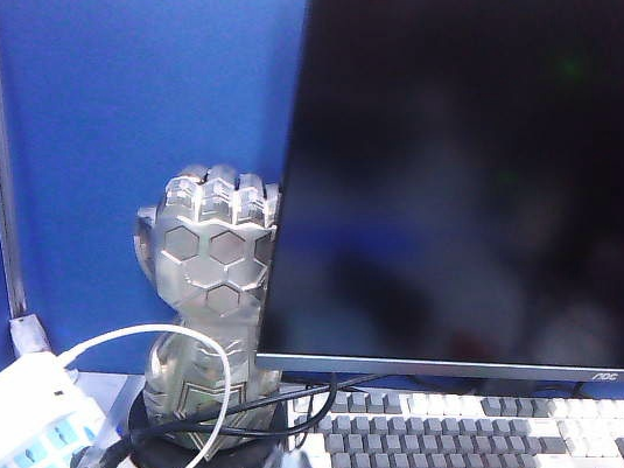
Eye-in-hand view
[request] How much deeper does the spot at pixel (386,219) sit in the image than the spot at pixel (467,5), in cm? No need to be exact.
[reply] Roughly 6 centimetres.
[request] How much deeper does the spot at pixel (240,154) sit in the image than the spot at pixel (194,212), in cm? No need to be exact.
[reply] Roughly 8 centimetres.
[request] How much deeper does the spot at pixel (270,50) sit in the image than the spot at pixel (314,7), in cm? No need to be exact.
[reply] Roughly 15 centimetres.
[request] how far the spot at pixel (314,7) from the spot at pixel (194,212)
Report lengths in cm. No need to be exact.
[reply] Roughly 19 centimetres.
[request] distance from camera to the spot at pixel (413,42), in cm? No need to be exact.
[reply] Roughly 31 centimetres.
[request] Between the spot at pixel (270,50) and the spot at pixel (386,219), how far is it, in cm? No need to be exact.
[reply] Roughly 19 centimetres.
